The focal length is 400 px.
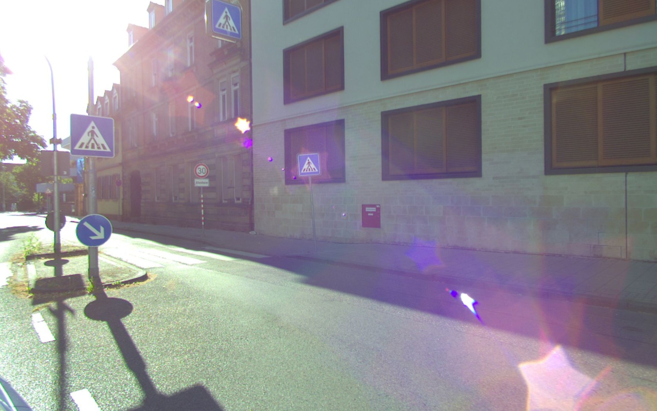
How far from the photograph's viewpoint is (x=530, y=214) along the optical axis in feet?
31.6

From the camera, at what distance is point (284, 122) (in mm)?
15165

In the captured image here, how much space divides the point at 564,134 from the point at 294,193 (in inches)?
347

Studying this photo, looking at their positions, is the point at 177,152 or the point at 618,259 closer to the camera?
the point at 618,259

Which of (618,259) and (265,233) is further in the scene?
(265,233)

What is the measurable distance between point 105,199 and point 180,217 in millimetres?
15649

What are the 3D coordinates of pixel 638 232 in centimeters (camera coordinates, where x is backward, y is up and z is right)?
(-840, -54, 638)

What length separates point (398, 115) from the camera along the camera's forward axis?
474 inches

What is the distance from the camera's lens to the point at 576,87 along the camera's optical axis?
9.14 meters

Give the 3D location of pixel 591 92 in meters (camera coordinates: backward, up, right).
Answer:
(-9.00, 2.46, 5.88)

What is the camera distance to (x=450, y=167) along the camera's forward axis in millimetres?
11082

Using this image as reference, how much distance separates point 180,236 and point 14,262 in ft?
23.9

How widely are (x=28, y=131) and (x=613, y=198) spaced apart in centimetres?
4303

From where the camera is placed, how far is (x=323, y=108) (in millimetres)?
13687

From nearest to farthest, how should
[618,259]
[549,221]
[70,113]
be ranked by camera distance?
[70,113] → [618,259] → [549,221]

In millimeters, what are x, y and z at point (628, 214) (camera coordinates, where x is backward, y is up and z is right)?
(-8459, -172, 6243)

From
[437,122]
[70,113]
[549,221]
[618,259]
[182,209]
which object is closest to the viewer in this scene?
[70,113]

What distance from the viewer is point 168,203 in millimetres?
23133

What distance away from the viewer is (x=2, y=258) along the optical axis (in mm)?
10434

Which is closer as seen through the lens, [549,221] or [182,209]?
[549,221]

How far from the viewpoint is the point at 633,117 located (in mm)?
8504

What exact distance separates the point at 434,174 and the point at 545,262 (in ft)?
12.5

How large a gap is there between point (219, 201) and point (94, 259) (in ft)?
31.1
